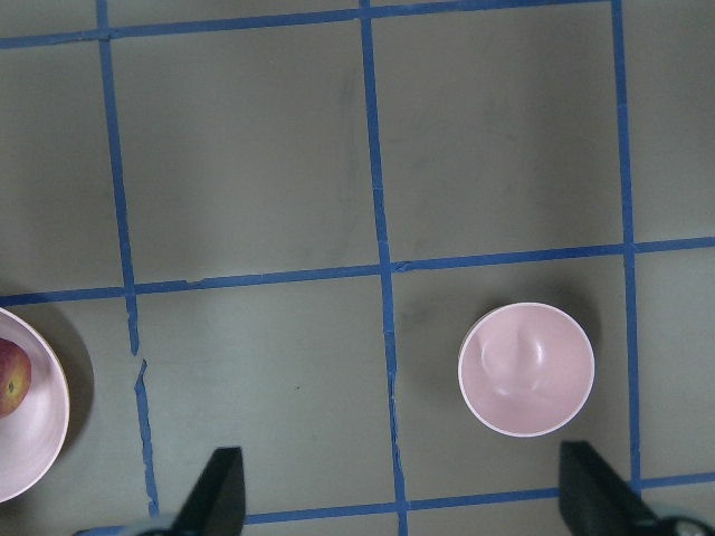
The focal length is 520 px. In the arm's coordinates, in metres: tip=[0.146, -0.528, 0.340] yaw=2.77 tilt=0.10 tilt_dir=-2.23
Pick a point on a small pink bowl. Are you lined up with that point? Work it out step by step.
Small pink bowl: at (527, 369)
Going straight down, the gripper lands at: (366, 325)
Gap right in the image: about 0.156 m
Gap up in the image: about -0.047 m
Image right, in the arm's axes = (cos(yaw), sin(yaw)) = (cos(2.77), sin(2.77)) = (-0.932, 0.363)
Image up, in the arm's axes = (-sin(yaw), cos(yaw)) = (-0.363, -0.932)
Move = gap right * image right + gap up * image up = 0.156 * (-0.932, 0.363) + (-0.047) * (-0.363, -0.932) = (-0.128, 0.100) m
Target = tip + move = (0.146, -0.528) + (-0.128, 0.100) = (0.018, -0.428) m
Distance to move = sqrt((-0.128)^2 + 0.100^2) = 0.162 m
Lined up (within 0.02 m)? 0.162 >= 0.02, so no
